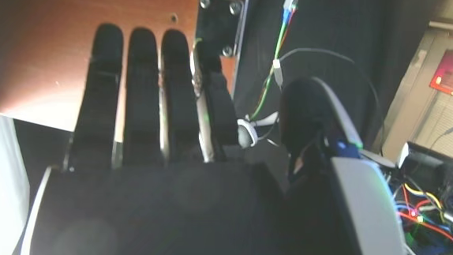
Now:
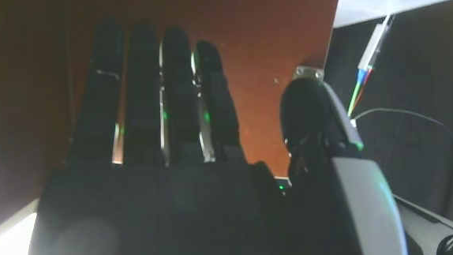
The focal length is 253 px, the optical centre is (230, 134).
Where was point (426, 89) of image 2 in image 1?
[349, 32]
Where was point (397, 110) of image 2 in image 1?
[323, 52]
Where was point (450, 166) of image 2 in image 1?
[366, 103]
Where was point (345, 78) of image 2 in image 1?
[275, 20]
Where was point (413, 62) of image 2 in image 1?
[338, 5]
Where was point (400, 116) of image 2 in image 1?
[325, 58]
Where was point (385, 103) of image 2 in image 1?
[312, 46]
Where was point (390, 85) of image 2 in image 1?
[317, 28]
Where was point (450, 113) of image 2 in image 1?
[368, 54]
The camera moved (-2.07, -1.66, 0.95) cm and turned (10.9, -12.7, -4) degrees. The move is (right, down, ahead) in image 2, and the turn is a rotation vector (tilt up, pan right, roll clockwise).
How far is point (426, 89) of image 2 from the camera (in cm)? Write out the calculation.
Same point in image 1: (349, 32)
Lens distortion: too large to triangulate
Estimated depth ≈ 91.2 cm
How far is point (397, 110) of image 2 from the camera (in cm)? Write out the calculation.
Same point in image 1: (323, 52)
Lens distortion: small
Without the rotation = (323, 52) rotated by (-10.9, 12.7, 4) degrees = (392, 106)
Disparity in x = 392 − 397 = -5 px, too small to triangulate
Estimated depth ≈ 89.4 cm
